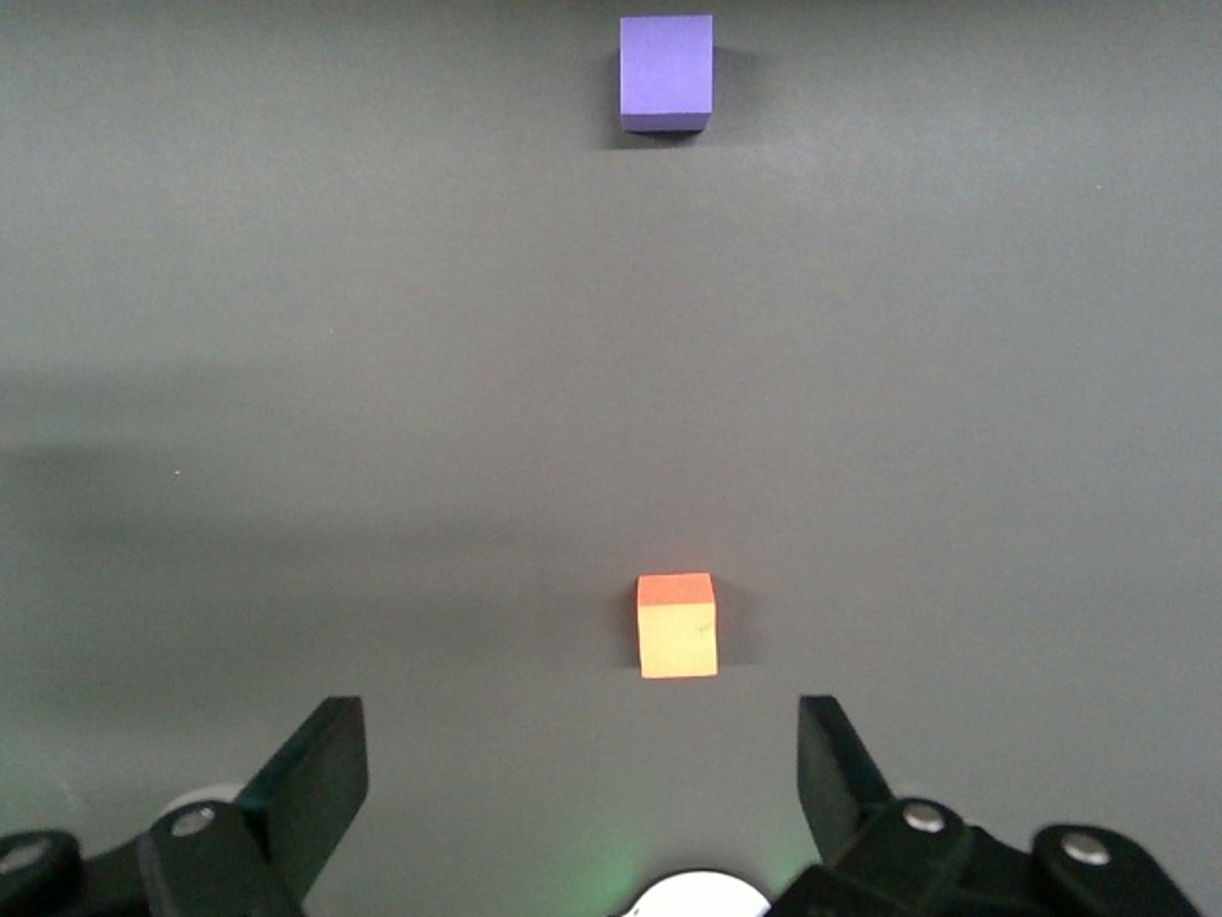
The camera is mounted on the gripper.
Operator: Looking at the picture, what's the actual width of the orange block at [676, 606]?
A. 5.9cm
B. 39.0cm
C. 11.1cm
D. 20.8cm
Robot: A. 5.9cm
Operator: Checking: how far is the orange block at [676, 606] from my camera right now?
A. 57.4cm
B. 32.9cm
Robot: A. 57.4cm
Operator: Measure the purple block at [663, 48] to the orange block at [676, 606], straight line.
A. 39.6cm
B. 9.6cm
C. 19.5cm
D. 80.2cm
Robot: A. 39.6cm
